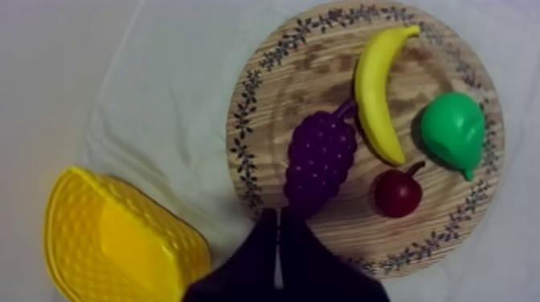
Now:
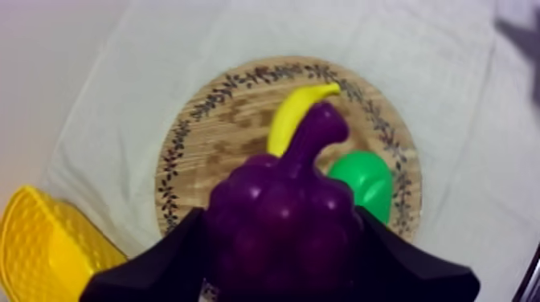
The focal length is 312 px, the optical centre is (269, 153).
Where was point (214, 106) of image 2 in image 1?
[286, 53]
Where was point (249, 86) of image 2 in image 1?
[323, 30]
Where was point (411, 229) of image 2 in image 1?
[496, 168]
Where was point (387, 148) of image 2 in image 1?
[470, 90]
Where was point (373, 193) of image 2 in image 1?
[472, 134]
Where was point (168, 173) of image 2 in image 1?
[241, 131]
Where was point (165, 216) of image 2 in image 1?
[243, 178]
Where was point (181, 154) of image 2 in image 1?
[253, 108]
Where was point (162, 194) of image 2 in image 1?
[237, 155]
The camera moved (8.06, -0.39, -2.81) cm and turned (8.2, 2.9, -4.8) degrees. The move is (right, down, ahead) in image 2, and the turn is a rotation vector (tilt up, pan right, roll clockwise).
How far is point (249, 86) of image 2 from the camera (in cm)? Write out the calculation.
In image 1: (323, 30)
Lens distortion: too large to triangulate
Depth ≈ 38.8 cm
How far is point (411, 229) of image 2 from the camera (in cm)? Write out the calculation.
In image 1: (496, 168)
Lens distortion: too large to triangulate
Depth ≈ 31.8 cm
